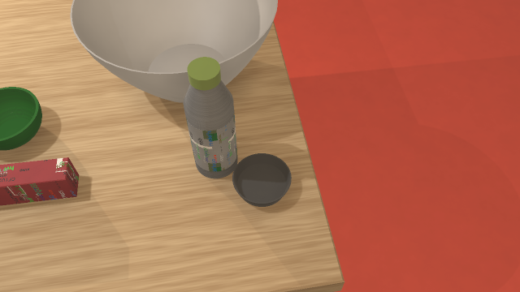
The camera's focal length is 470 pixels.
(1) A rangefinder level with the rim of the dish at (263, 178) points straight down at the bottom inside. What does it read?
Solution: Roughly 1.3cm
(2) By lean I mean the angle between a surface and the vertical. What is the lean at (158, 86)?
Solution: Roughly 24 degrees
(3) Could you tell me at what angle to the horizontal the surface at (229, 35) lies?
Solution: Roughly 56 degrees
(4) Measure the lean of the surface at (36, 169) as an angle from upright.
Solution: Roughly 90 degrees
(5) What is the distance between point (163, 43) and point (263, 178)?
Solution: Roughly 25.5cm
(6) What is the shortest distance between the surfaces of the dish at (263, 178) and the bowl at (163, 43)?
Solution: Roughly 8.7cm
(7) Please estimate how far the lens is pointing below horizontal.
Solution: Roughly 54 degrees
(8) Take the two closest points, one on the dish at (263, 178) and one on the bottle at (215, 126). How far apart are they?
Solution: Roughly 0.5cm
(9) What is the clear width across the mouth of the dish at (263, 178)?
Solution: Roughly 6.2cm
